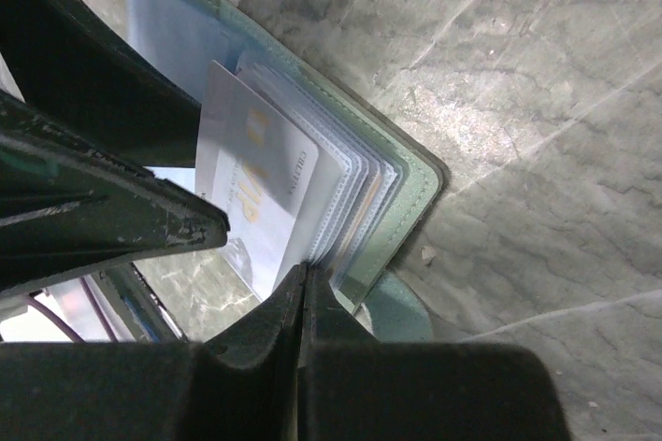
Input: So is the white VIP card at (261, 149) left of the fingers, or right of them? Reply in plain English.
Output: Confirmed: left.
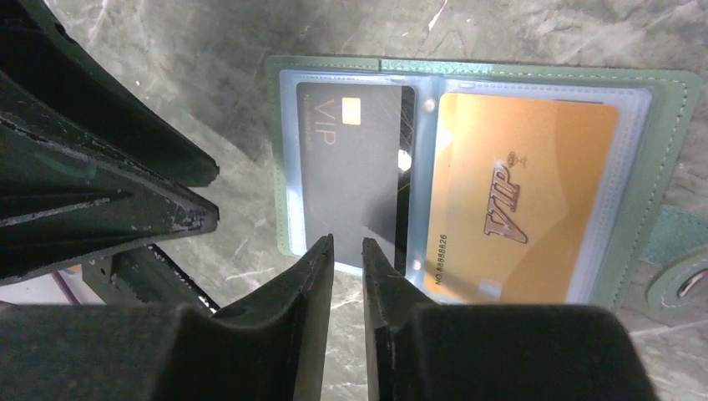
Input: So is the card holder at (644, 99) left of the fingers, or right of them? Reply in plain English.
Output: Confirmed: right.
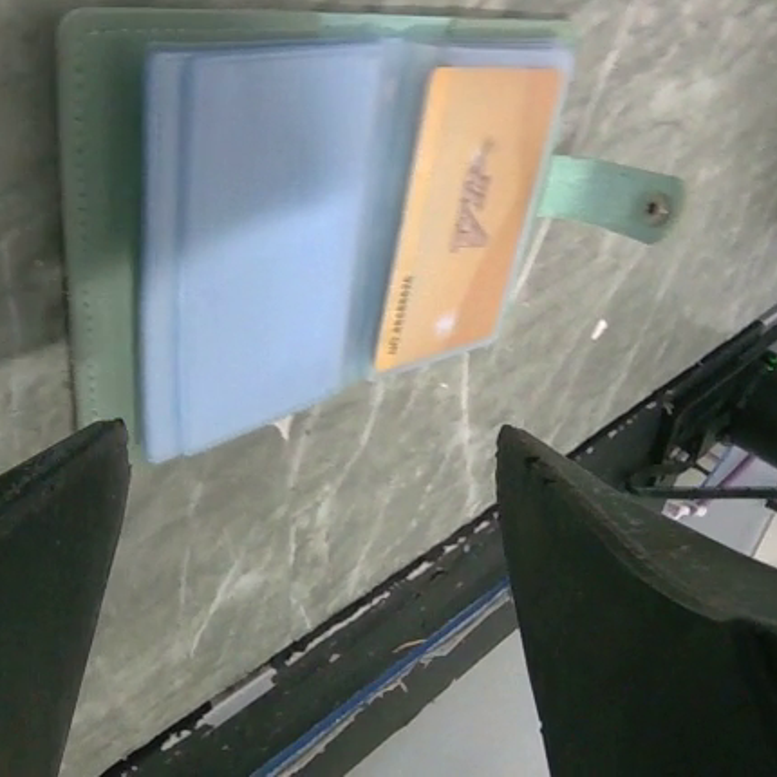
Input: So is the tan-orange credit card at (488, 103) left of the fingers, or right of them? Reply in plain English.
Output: Confirmed: right.
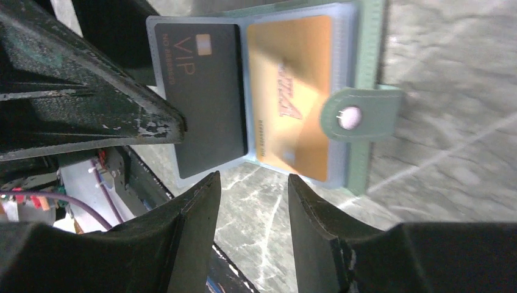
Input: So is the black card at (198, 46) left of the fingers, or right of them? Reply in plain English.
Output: Confirmed: left.
